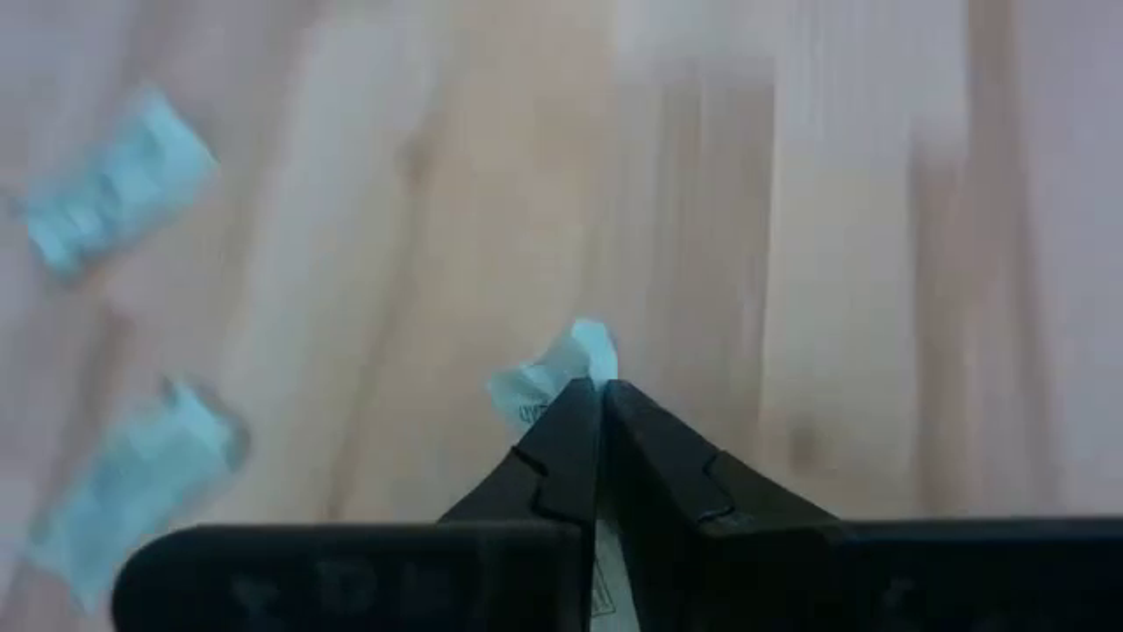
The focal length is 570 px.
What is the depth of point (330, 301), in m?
0.15
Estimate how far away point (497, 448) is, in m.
0.13
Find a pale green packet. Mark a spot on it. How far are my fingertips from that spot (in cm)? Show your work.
Where the fingertips would meet: at (613, 410), depth ≈ 10.9 cm
Pale green packet: at (178, 446), depth ≈ 13.8 cm
Forward = object depth - fingertip depth = 13.8 - 10.9 = 2.9 cm
Right of the fingertips ≈ -10.3 cm
Down from the fingertips ≈ 1.4 cm
Total distance = sqrt(forward^2 + right^2 + down^2) = sqrt(2.9^2 + (-10.3)^2 + 1.4^2) = 10.8 cm
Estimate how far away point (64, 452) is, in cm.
14.8
